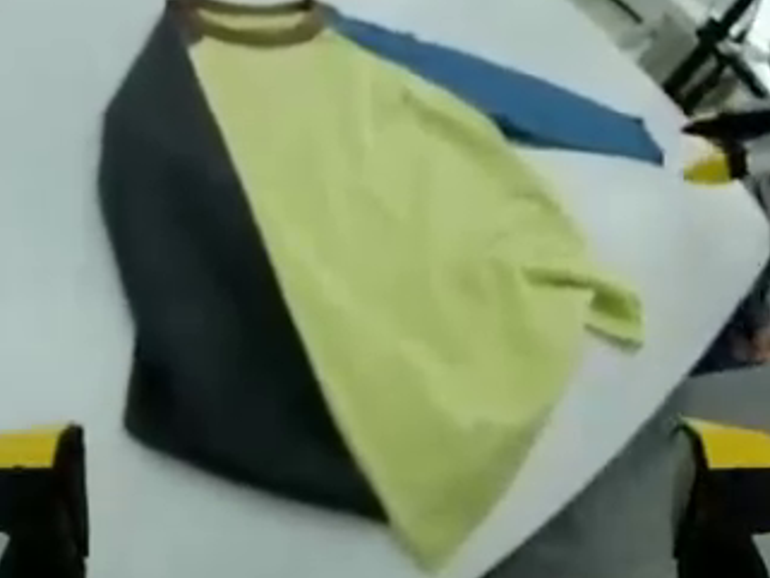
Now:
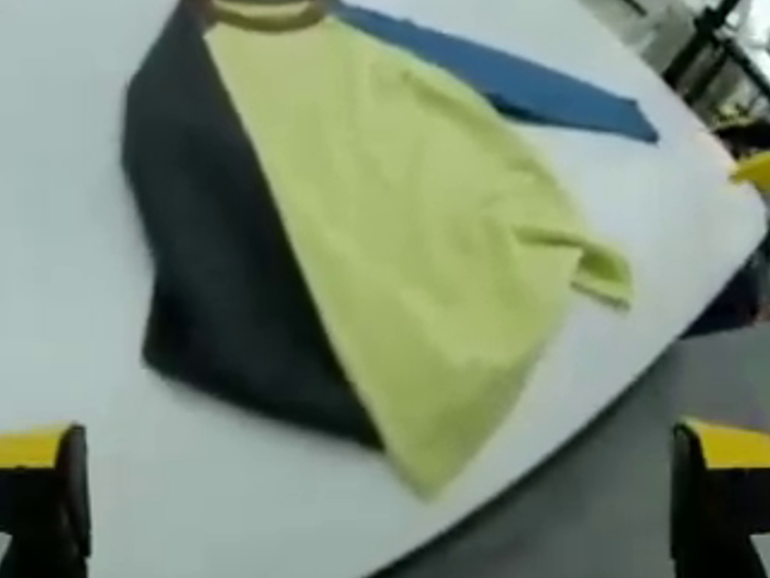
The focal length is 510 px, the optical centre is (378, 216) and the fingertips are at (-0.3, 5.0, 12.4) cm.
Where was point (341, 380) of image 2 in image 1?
[339, 447]
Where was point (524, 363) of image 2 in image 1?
[534, 422]
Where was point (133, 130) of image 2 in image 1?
[111, 162]
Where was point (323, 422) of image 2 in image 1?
[319, 495]
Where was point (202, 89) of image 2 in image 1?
[187, 114]
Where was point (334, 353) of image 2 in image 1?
[331, 417]
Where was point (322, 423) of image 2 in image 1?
[318, 496]
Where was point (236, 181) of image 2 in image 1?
[222, 220]
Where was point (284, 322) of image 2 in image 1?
[275, 385]
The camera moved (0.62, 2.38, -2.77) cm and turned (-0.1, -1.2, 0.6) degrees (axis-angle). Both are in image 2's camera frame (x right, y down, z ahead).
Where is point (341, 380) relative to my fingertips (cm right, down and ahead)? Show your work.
Same point in image 1: (339, 447)
Lens distortion: too large to triangulate
Depth by eye ~ 23.9 cm
Right of the camera ~ -1.8 cm
Down from the camera ~ 7.9 cm
From the fingertips = (right, down, depth) - fingertips = (-1.8, 7.9, 23.9) - (-0.3, 5.0, 12.4) = (-1.5, 2.9, 11.5) cm
Between the fingers? no
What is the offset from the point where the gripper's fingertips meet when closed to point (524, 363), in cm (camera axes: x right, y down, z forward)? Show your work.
Same point in image 1: (534, 422)
Lens distortion: too large to triangulate
Depth by eye ~ 27.3 cm
Right of the camera ~ 8.2 cm
Down from the camera ~ 8.3 cm
From the fingertips = (right, down, depth) - fingertips = (8.2, 8.3, 27.3) - (-0.3, 5.0, 12.4) = (8.5, 3.3, 14.9) cm
Between the fingers? no
